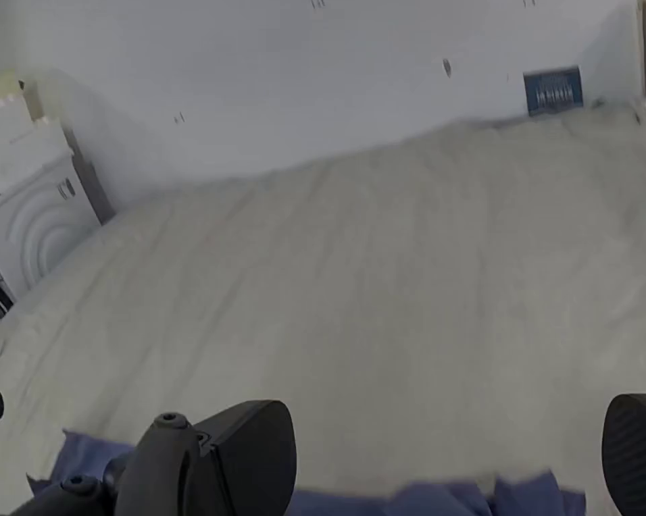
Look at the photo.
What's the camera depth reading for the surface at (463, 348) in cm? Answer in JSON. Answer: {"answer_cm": 37.7}
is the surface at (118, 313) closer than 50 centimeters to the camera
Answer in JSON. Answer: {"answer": false}
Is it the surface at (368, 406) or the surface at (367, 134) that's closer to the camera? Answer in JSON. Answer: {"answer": "surface at (368, 406)"}
